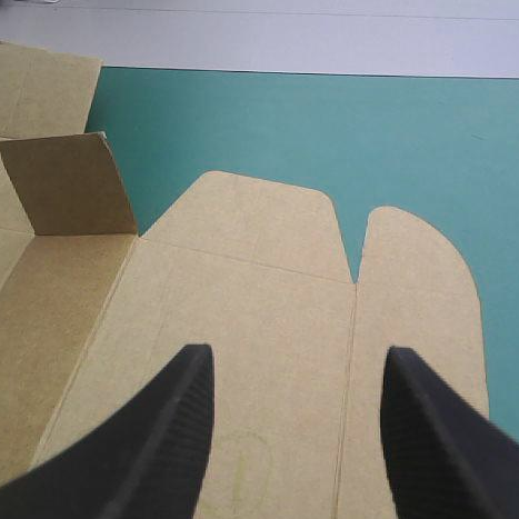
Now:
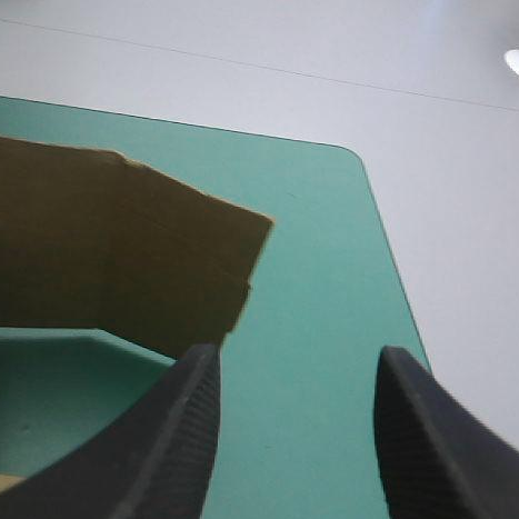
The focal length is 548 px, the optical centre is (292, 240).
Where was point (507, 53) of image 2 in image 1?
out of view
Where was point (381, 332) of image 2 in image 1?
out of view
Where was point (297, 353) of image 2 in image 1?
[500, 307]
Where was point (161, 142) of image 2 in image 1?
[334, 95]
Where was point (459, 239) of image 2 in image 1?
out of view
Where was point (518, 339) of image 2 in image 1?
out of view
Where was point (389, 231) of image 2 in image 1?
out of view
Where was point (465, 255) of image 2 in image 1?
out of view
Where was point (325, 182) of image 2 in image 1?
[516, 119]
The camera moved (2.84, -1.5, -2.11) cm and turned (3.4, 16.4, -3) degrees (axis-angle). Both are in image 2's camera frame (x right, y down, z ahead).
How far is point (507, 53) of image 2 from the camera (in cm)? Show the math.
Same point in image 1: out of view, so can't triangulate
Depth by eye ≈ 112.6 cm
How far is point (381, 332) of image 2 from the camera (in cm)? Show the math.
Same point in image 1: out of view, so can't triangulate
Depth by eye ≈ 53.4 cm
